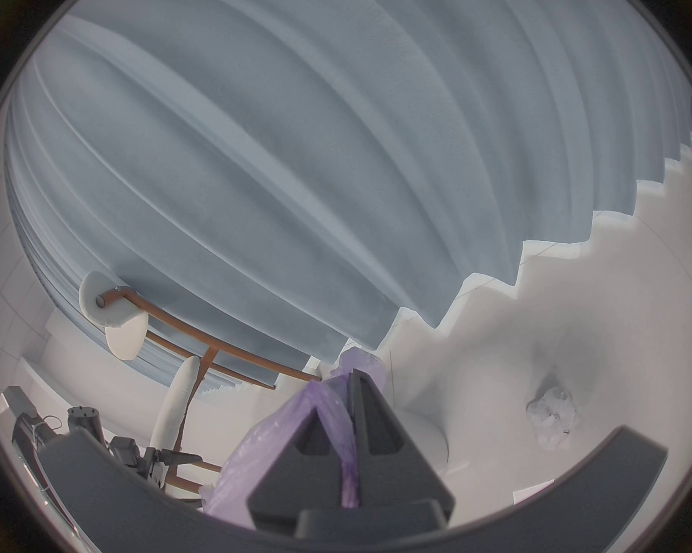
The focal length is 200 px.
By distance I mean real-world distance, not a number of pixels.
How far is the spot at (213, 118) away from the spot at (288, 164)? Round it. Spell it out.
eleven centimetres
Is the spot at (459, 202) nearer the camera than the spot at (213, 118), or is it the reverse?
the spot at (213, 118)
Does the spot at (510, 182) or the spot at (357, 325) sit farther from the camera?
the spot at (357, 325)
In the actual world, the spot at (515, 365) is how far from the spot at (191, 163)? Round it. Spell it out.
sixty-nine centimetres
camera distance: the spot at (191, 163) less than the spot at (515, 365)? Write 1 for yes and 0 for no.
1
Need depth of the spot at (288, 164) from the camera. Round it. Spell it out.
twenty centimetres
